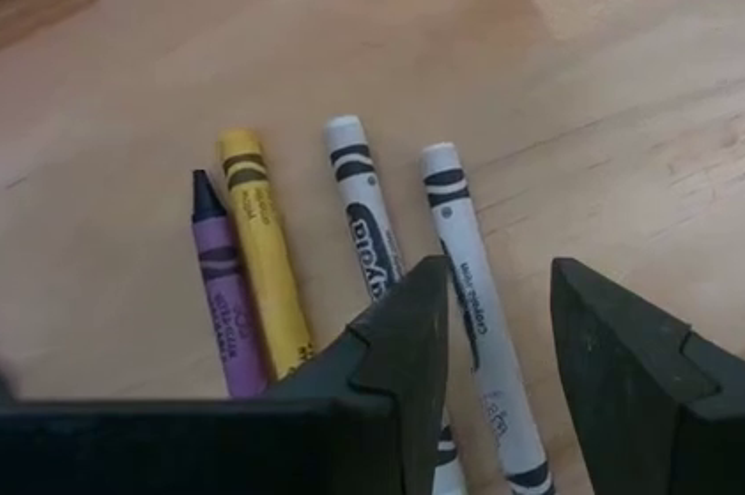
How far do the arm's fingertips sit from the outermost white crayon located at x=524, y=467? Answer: roughly 3.8 cm
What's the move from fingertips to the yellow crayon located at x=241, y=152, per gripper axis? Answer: 5.6 cm left; 1.8 cm up; 2.5 cm forward
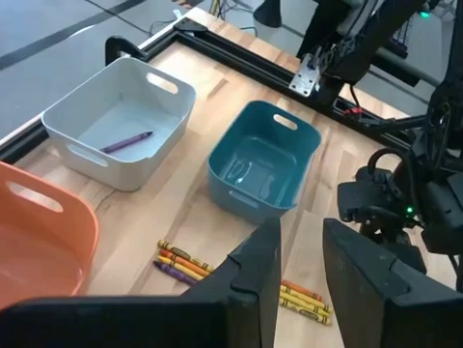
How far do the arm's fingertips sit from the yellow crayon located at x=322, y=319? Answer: roughly 37.3 cm
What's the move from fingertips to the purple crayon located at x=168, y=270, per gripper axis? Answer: 14.9 cm left; 19.6 cm down; 24.1 cm forward
